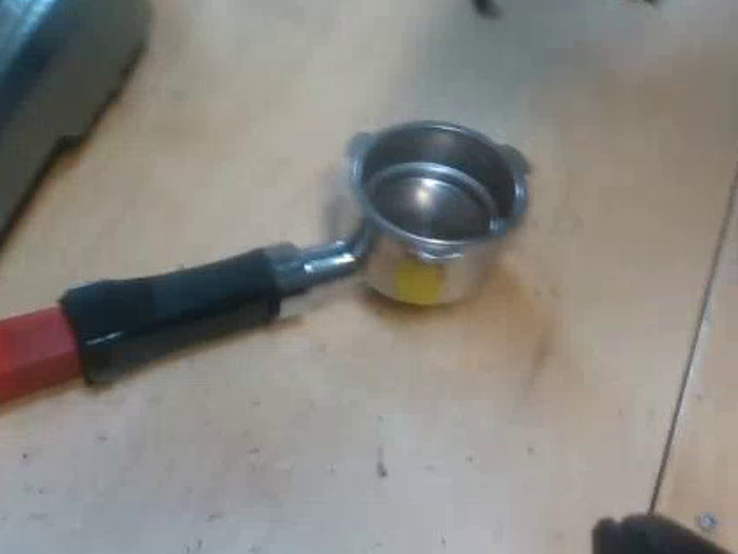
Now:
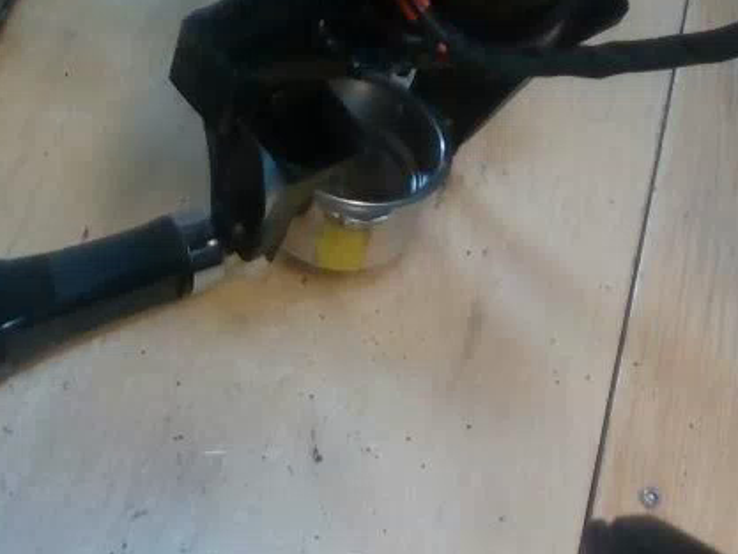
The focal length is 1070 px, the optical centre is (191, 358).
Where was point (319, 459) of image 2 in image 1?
[384, 474]
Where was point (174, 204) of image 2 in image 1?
[266, 238]
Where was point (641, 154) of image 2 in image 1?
[715, 206]
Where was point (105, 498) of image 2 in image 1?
[185, 500]
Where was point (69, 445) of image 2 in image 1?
[156, 452]
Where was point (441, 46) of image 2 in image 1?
moved
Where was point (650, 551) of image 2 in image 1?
on the gripper
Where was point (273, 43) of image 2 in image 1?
moved
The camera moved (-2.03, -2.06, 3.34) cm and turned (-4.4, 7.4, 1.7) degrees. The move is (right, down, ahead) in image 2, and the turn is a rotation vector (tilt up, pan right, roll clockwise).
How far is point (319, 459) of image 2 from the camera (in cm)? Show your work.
In image 1: (384, 474)
Lens distortion: small
With the camera's turn undone = (384, 474) rotated by (4.4, -7.4, -1.7) degrees = (245, 387)
Parallax in x = 245 − 319 = -74 px
Pixels from centre = 245 − 191 = 54 px
Depth = (focal length × move right − pixels from centre × move ahead) / parallax = (1070 × (-2.03) − 54 × 3.34) / (-74) = (-2172.1 − 180.36) / (-74) = -2352.46 / (-74) = 31.8 cm
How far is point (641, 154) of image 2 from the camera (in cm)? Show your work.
In image 1: (715, 206)
Lens distortion: small
With the camera's turn undone = (715, 206) rotated by (4.4, -7.4, -1.7) degrees = (553, 118)
Parallax in x = 553 − 641 = -88 px
Pixels from centre = 553 − 191 = 362 px
Depth = (focal length × move right − pixels from centre × move ahead) / parallax = (1070 × (-2.03) − 362 × 3.34) / (-88) = (-2172.1 − 1209.08) / (-88) = -3381.18 / (-88) = 38.4 cm
